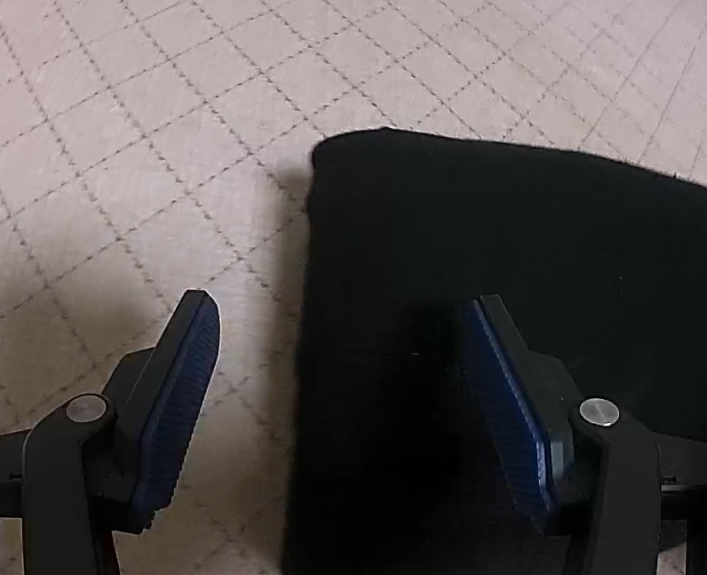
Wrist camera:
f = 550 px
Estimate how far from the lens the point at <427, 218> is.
16.0 cm

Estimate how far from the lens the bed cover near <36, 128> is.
20.1 cm

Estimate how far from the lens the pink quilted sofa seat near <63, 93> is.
21.1 cm

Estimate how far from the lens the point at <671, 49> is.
35.8 cm

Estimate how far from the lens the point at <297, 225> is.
21.7 cm

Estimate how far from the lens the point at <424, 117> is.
25.7 cm

